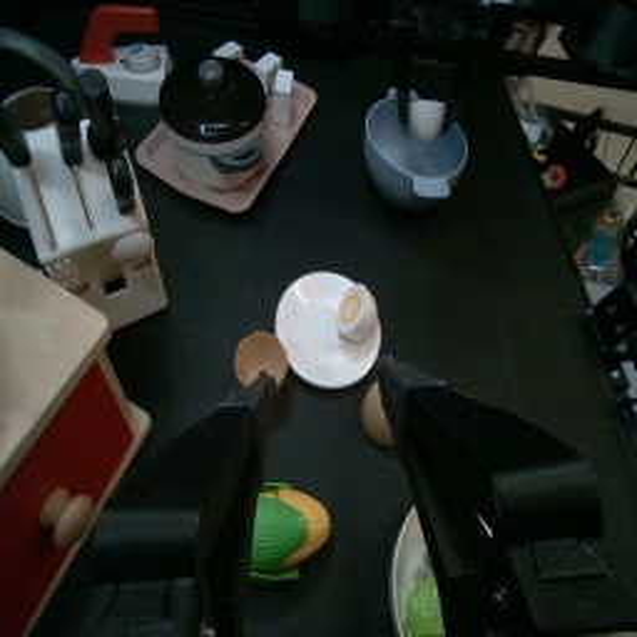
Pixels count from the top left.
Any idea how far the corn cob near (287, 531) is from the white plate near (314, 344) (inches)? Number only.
5.2

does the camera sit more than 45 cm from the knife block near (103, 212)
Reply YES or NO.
NO

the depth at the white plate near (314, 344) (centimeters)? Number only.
34.6

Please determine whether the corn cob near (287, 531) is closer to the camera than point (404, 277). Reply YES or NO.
YES

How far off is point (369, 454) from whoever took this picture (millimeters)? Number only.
311

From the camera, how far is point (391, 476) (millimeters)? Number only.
304

